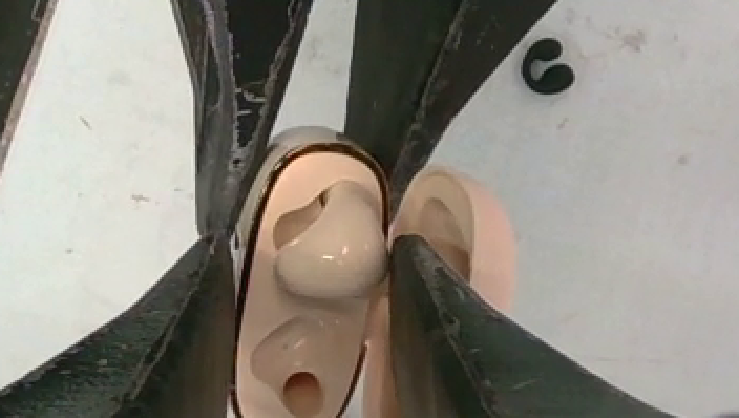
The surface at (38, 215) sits 37 cm from the camera.
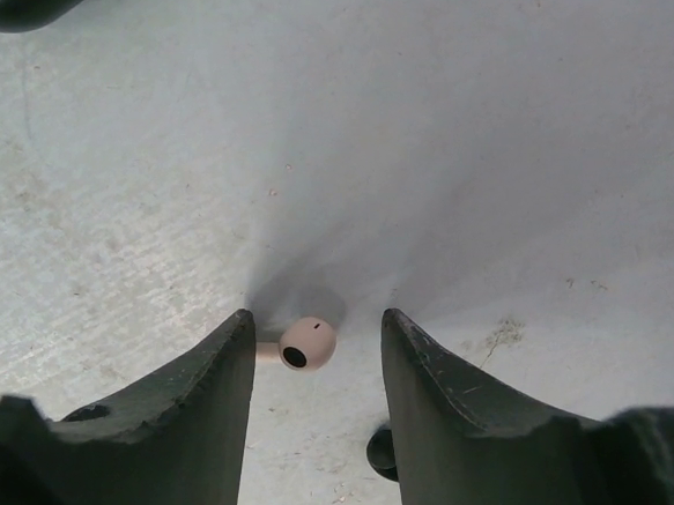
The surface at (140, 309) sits 15 cm from the camera.
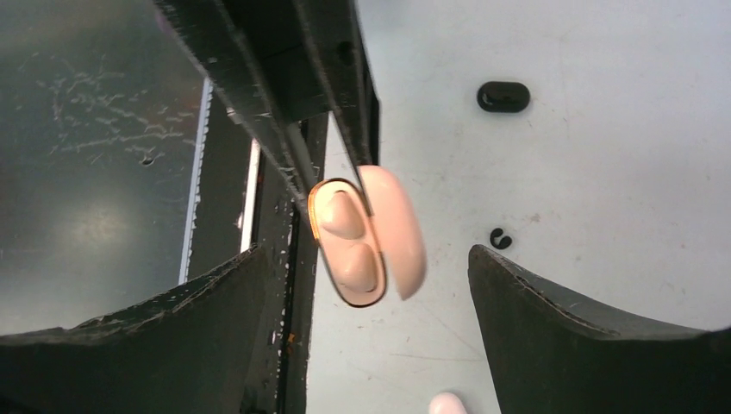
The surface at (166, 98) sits 47 cm from the camera.
